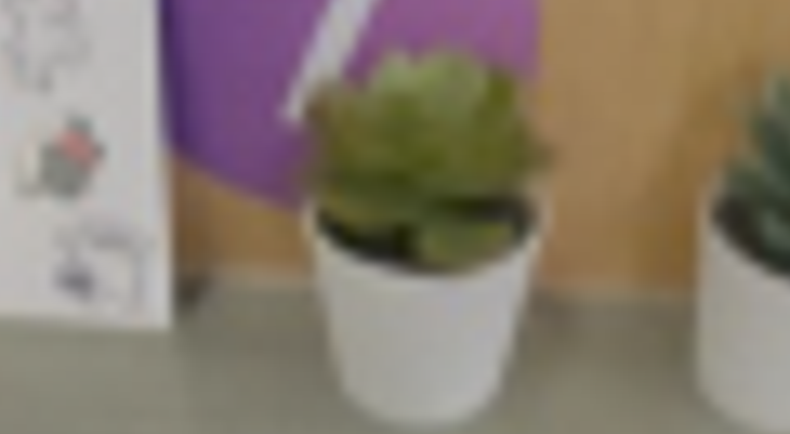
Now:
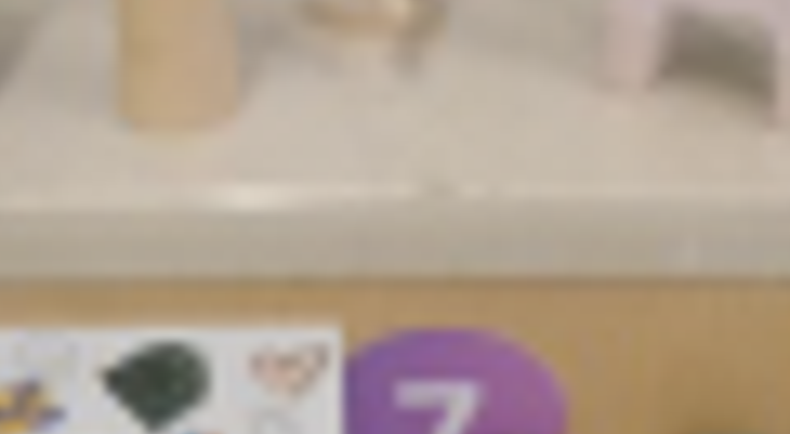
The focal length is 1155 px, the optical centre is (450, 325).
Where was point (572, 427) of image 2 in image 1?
[546, 39]
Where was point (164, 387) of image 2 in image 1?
out of view
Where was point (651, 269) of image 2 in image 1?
out of view
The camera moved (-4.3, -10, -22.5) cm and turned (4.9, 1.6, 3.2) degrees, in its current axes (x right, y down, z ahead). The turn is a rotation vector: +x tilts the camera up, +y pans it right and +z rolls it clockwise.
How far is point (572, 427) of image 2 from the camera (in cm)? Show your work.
Same point in image 1: (546, 39)
Lens distortion: small
With the camera's turn undone = (546, 39) rotated by (-4.9, -1.6, -3.2) degrees = (499, 138)
Disparity in y = 138 − 427 = -289 px
Pixels from centre = 138 − 325 = -187 px
Depth = (focal length × move down − pixels from centre × move ahead) / disparity = (1155 × (-10) − (-187) × (-22.5)) / (-289) = (-11550 − 4207.5) / (-289) = -15757.5 / (-289) = 54.5 cm
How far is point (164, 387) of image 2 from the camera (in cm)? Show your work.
Same point in image 1: out of view, so can't triangulate
Depth by eye ≈ 51.3 cm
